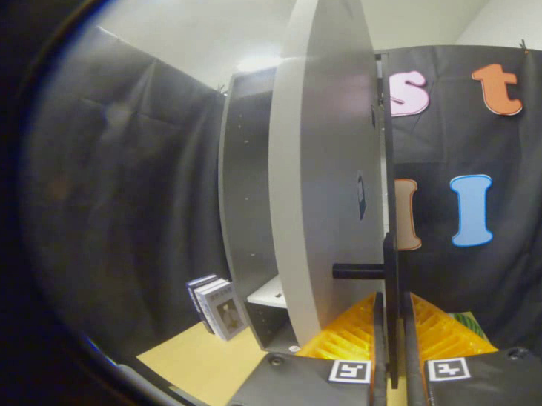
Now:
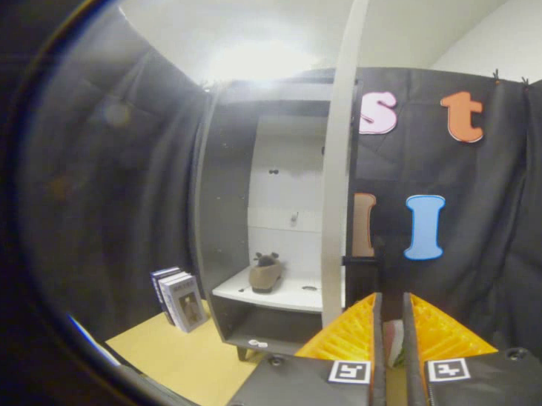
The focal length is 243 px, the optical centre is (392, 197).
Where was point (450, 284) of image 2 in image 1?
[502, 270]
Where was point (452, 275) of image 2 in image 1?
[504, 261]
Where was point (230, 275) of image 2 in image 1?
[266, 280]
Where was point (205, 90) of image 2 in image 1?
[224, 94]
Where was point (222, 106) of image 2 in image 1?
[233, 103]
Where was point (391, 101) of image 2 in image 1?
[419, 80]
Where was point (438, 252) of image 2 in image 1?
[488, 236]
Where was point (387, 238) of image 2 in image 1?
[433, 225]
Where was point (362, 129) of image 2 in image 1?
[394, 111]
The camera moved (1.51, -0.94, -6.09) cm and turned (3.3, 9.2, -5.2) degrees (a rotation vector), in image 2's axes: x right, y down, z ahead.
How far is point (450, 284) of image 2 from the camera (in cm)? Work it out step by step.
In image 1: (502, 270)
Lens distortion: too large to triangulate
Estimated depth: about 88.7 cm
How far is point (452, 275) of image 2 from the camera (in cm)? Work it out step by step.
In image 1: (504, 261)
Lens distortion: too large to triangulate
Estimated depth: about 88.4 cm
